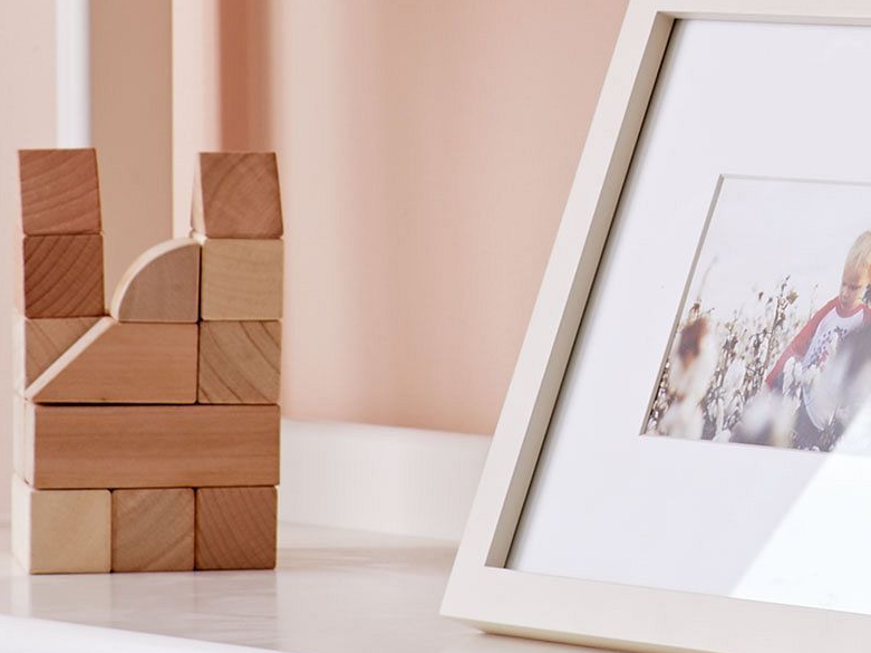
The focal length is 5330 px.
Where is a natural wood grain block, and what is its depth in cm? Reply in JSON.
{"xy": [146, 447], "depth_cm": 191.4}
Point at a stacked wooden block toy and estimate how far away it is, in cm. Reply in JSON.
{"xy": [148, 377], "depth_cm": 191.7}
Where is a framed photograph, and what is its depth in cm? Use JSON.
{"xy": [811, 313], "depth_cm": 174.9}
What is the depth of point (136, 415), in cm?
191.5
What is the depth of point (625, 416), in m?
1.778
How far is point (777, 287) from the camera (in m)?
1.767
